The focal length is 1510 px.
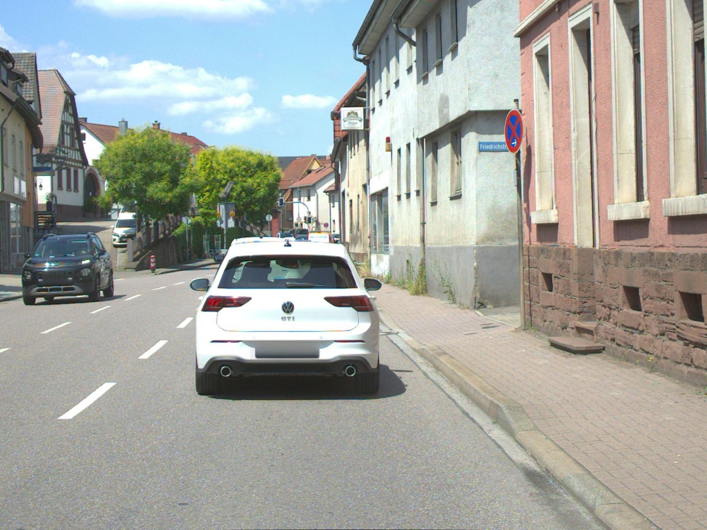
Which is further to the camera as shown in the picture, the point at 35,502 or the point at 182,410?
the point at 182,410

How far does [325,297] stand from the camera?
44.4 feet

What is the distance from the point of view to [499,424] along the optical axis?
12186 millimetres

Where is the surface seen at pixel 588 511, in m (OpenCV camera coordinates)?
(1.30, 1.36, 8.42)

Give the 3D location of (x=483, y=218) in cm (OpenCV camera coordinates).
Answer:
(224, -79, 2604)

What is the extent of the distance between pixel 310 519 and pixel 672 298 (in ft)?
20.9

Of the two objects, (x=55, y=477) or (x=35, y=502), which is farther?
(x=55, y=477)

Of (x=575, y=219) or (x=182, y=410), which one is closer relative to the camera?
(x=182, y=410)

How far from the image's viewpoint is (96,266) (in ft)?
115

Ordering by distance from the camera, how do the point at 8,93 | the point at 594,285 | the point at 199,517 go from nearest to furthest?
the point at 199,517, the point at 594,285, the point at 8,93

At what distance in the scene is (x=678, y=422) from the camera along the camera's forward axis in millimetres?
10964

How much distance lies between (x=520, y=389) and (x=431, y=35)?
1931 cm

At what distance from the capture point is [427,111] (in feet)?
114

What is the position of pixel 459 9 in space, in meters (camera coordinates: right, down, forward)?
(1.95, -4.65, 27.75)

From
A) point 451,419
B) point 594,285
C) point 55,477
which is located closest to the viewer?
point 55,477

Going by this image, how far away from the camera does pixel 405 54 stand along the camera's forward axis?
39816 mm

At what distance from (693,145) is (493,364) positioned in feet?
12.1

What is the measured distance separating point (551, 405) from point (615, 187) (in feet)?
14.8

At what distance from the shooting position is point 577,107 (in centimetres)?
1782

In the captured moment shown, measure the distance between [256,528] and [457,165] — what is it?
21.8 m

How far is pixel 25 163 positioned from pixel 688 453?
185ft

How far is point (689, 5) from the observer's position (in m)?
13.1

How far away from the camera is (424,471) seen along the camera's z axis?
9846 mm
